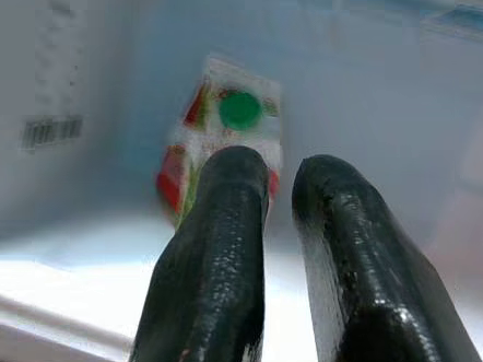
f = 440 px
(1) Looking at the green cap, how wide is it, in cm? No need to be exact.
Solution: 3 centimeters.
